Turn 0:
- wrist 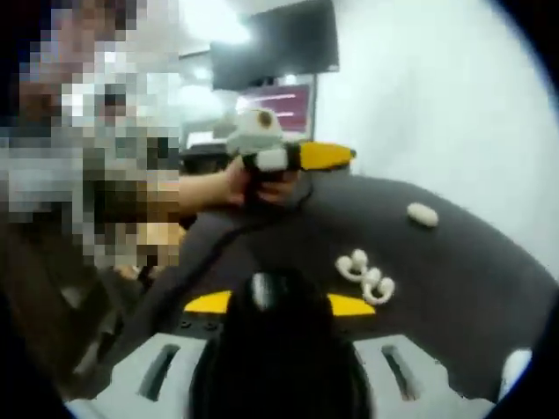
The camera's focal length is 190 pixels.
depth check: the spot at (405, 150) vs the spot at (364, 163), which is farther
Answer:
The spot at (364, 163).
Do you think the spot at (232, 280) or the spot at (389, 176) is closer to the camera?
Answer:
The spot at (232, 280).
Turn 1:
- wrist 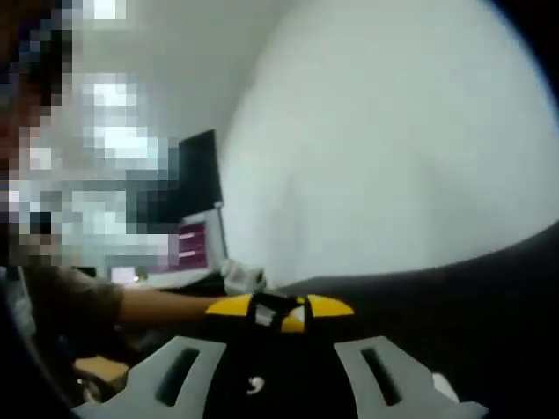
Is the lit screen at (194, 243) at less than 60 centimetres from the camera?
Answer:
No.
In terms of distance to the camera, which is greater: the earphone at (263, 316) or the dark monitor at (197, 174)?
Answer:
The dark monitor.
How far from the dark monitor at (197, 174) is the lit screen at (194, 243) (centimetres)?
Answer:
Around 30.3 centimetres.
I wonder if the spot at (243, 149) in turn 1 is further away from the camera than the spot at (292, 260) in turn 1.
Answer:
Yes.
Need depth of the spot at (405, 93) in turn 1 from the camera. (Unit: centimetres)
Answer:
Around 36.4 centimetres.
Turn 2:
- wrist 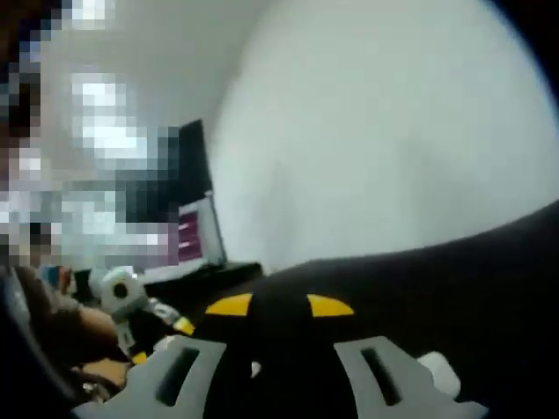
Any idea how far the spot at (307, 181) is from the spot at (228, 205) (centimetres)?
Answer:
Around 123.0 centimetres.
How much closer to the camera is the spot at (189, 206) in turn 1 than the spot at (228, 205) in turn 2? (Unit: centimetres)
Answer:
111.0 centimetres.
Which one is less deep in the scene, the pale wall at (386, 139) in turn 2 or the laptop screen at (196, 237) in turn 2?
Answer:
The pale wall.
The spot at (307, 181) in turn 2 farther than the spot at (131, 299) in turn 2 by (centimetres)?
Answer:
Around 61.7 centimetres.
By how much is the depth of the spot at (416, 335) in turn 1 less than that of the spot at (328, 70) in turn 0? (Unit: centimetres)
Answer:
34.8 centimetres.
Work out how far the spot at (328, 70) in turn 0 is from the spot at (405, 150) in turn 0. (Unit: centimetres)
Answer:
Around 49.2 centimetres.
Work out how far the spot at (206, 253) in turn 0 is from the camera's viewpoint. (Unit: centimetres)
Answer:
Around 17.3 centimetres.
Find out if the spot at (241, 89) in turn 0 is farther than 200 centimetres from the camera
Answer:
No.
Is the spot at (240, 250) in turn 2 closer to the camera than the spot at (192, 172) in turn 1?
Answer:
No.
